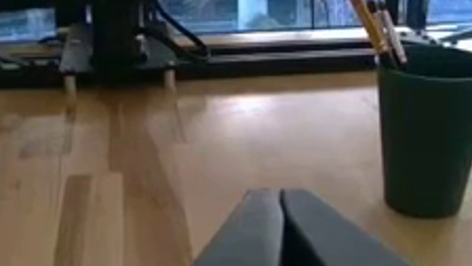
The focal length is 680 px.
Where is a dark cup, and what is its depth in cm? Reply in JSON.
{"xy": [433, 96], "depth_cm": 43.6}
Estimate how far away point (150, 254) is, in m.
0.439
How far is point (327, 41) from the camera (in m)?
0.854
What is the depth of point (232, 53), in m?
0.811
